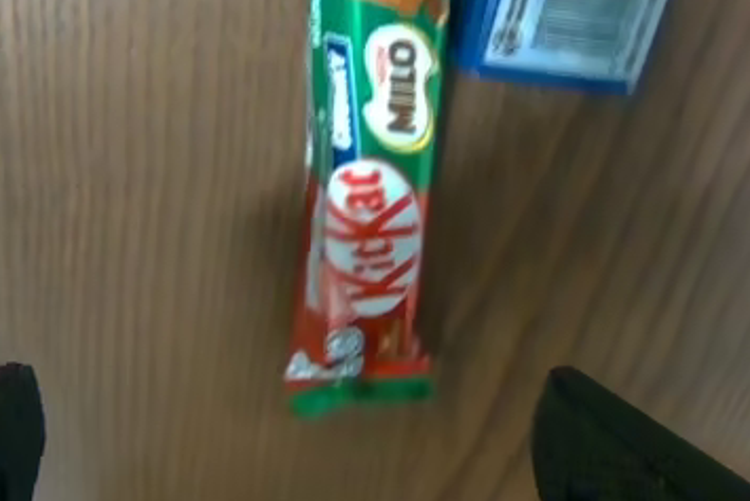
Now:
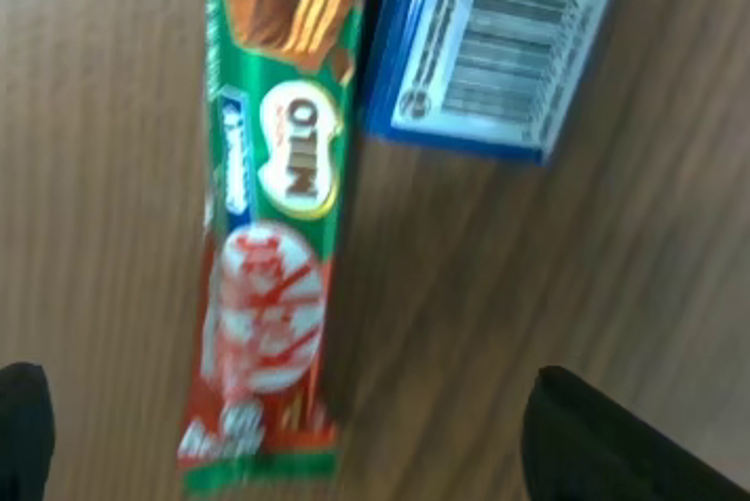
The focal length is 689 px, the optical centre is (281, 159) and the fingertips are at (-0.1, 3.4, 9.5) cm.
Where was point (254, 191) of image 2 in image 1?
[358, 128]
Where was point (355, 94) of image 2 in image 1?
[449, 34]
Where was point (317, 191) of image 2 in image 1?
[415, 127]
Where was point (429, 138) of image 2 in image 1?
[519, 74]
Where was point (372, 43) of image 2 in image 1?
out of view
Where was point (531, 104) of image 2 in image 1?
[616, 39]
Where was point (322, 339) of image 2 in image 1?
[419, 268]
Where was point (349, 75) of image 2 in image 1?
[444, 17]
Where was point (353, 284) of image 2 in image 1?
[444, 219]
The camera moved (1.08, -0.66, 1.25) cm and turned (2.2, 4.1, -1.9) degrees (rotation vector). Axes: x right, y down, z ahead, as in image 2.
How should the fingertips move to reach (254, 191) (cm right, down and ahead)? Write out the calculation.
Match in image 1: (358, 128)
Lens distortion: small
Corrected for the turn = (358, 128) rotated by (-2.2, -4.1, 1.9) degrees = (309, 156)
Disparity in x = 309 − 254 = 55 px
Pixels from centre = 309 − 281 = 28 px
Depth = (focal length × move right − pixels from centre × move ahead) / disparity = (689 × 1.08 − 28 × 1.25) / 55 = (744.12 − 35) / 55 = 709.12 / 55 = 12.9 cm
Right of the camera = (x − centre x) × depth / focal length = (254 − 281) × 12.9 / 689 = -0.5 cm
Down from the camera = (y − centre y) × depth / focal length = (191 − 159) × 12.9 / 689 = 0.6 cm
Offset = (right, down, depth) − fingertips = (-0.5, 0.6, 12.9) − (-0.1, 3.4, 9.5) = (-0.4, -2.8, 3.4) cm
Between the fingers? no
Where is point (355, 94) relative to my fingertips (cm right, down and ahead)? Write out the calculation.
Match in image 1: (449, 34)
Lens distortion: small
Corrected for the turn = (449, 34) rotated by (-2.2, -4.1, 1.9) degrees = (400, 67)
Disparity in x = 400 − 355 = 45 px
Pixels from centre = 400 − 281 = 119 px
Depth = (focal length × move right − pixels from centre × move ahead) / disparity = (689 × 1.08 − 119 × 1.25) / 45 = (744.12 − 148.75) / 45 = 595.37 / 45 = 13.2 cm
Right of the camera = (x − centre x) × depth / focal length = (355 − 281) × 13.2 / 689 = 1.4 cm
Down from the camera = (y − centre y) × depth / focal length = (94 − 159) × 13.2 / 689 = -1.2 cm
Offset = (right, down, depth) − fingertips = (1.4, -1.2, 13.2) − (-0.1, 3.4, 9.5) = (1.5, -4.6, 3.7) cm
Between the fingers? no
